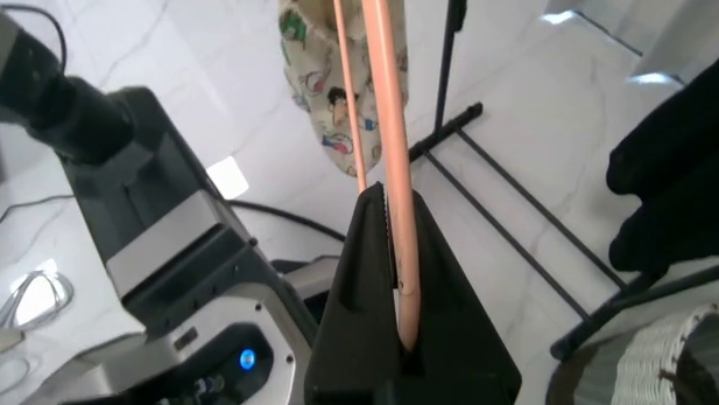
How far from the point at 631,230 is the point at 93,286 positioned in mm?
1487

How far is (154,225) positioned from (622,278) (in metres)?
1.17

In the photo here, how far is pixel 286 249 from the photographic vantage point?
1.19 meters

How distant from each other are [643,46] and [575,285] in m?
0.91

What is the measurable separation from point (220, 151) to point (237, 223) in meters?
1.01

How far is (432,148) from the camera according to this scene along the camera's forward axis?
4.253 ft

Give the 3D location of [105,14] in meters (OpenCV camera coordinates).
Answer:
(-1.216, -0.898, 1.760)

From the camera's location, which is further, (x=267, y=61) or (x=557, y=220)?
(x=267, y=61)

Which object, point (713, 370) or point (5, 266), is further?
point (5, 266)

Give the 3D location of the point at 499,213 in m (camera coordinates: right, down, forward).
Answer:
(0.436, 0.033, 1.178)

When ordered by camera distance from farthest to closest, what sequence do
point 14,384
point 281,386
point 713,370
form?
point 14,384 > point 713,370 > point 281,386

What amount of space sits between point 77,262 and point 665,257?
5.255 ft

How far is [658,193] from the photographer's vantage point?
28.70 inches

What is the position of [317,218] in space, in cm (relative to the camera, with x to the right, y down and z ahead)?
(-13.8, 5.3, 122.3)

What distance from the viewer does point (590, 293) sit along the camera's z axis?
1050 mm

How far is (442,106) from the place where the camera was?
1.14 metres

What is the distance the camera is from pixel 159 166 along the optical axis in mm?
462

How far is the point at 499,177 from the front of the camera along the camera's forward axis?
122.4cm

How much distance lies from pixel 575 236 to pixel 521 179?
23.5cm

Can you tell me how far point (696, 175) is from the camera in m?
0.57

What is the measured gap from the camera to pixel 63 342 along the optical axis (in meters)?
1.14

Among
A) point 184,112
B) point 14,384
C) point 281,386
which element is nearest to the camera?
point 281,386
